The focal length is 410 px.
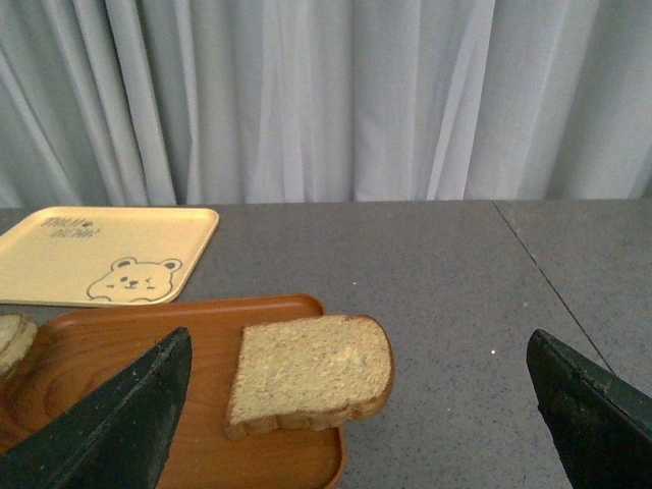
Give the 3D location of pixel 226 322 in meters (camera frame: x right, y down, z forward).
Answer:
(-0.111, 0.081, 0.451)

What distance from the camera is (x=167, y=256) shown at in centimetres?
56.4

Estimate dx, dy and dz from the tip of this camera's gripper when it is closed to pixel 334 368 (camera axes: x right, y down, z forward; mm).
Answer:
(-1, 82, 257)

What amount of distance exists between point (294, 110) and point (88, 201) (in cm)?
40.3

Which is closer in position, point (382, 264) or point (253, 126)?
point (382, 264)

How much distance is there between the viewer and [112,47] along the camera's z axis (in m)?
0.557

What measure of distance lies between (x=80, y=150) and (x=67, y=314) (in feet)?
1.073

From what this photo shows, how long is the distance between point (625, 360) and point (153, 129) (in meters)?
0.671

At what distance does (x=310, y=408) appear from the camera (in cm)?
32.9

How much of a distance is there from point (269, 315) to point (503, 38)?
47.2cm

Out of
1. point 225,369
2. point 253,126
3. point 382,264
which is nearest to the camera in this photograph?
point 225,369

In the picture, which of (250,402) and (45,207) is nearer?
(250,402)

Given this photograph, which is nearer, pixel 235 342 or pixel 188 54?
pixel 235 342

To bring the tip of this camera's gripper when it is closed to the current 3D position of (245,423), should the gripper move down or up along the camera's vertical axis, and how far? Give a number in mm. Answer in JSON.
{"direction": "down", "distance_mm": 120}

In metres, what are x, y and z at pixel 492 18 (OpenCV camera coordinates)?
(0.210, -0.292, 0.508)

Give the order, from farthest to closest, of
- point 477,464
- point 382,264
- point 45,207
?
point 45,207 → point 382,264 → point 477,464

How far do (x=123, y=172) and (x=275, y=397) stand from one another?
1.615 feet

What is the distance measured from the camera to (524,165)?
65.5cm

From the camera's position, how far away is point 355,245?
22.93 inches

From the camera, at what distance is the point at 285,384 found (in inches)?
13.86

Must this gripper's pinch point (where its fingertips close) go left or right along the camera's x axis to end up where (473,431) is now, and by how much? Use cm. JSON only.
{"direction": "right", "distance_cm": 11.7}

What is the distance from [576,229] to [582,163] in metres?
0.126

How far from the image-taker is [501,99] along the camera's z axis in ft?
1.906

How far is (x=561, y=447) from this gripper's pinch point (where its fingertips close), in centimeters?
4.9

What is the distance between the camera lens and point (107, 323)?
1.486 ft

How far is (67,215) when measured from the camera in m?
0.664

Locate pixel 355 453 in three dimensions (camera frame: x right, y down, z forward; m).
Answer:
(0.023, 0.166, 0.328)
